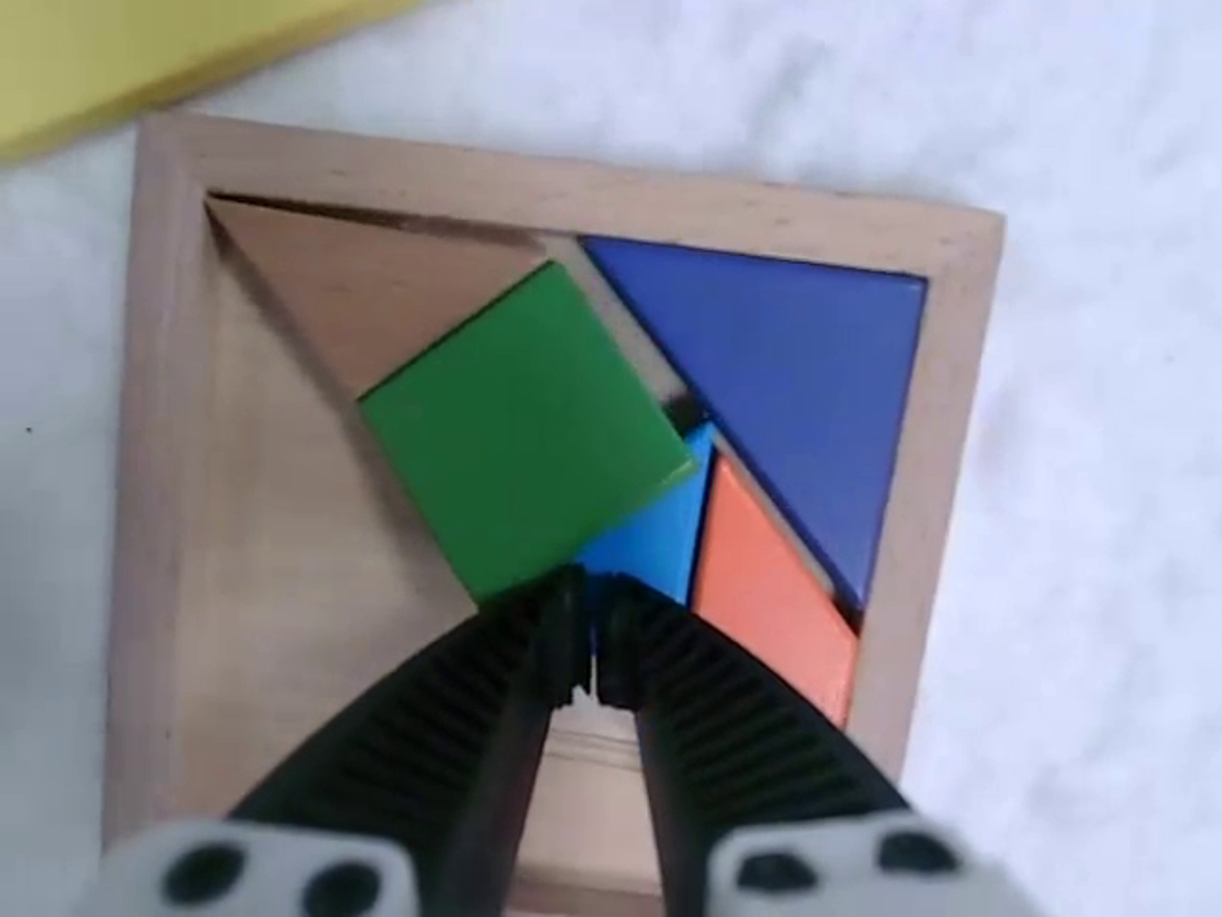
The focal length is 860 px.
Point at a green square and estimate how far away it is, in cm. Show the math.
Pixel: (526, 428)
Opposite edges: (417, 505), (627, 363)
Size in pixels = √((627 - 417)² + (505 - 363)²) = 254 px
Actual size ≈ 3.5 cm
Distance from the camera = focal length × actual size / size in pixels = 860 × 3.5 / 254 = 11.9 cm
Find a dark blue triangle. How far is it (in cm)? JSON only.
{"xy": [793, 373], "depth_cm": 11.7}
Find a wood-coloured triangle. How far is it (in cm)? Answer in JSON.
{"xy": [342, 287], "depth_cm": 11.7}
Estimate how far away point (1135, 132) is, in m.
0.12
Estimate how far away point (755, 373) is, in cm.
11.7
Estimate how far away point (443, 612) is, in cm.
13.1
